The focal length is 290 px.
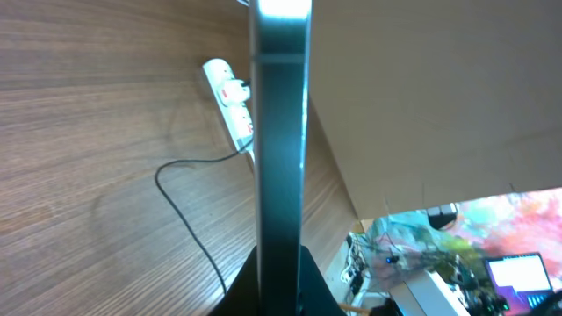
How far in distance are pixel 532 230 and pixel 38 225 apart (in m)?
2.50

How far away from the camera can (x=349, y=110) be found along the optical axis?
877 mm

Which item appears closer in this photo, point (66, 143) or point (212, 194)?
point (66, 143)

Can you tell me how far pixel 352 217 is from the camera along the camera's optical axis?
3.113 feet

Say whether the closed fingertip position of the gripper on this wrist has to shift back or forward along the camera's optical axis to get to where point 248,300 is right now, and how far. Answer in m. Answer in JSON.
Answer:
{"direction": "back", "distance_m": 0.034}

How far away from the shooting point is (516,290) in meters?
1.93

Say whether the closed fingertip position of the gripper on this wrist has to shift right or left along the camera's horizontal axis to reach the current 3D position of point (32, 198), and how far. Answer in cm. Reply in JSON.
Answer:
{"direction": "left", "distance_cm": 28.9}

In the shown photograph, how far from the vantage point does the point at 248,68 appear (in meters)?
0.72

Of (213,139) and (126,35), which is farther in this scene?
(213,139)

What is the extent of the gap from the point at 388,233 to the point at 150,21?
235.6 cm

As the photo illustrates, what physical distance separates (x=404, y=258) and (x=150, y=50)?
8.152ft

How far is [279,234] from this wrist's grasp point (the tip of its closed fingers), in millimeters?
39

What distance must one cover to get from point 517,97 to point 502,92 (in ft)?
0.11

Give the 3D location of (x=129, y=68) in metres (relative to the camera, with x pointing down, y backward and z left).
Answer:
(-0.148, -0.466, 0.251)

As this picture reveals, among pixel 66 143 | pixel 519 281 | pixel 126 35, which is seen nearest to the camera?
pixel 66 143

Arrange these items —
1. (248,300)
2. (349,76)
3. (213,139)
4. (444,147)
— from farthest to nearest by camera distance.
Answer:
(349,76)
(444,147)
(213,139)
(248,300)

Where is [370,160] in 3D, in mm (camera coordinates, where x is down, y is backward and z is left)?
(5, -895, -278)

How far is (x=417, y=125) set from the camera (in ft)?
2.59

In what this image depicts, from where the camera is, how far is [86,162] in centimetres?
38.0

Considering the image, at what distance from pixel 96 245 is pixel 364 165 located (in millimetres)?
750

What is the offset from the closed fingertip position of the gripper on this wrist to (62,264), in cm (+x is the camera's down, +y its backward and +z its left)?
(9.2, -23.8, 25.8)

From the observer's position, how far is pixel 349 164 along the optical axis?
3.075ft

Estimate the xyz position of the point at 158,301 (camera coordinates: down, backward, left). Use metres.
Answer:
(0.205, -0.405, 0.176)

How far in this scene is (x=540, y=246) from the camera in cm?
186.2

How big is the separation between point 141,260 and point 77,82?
10.52 inches

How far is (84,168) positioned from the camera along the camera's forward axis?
0.38m
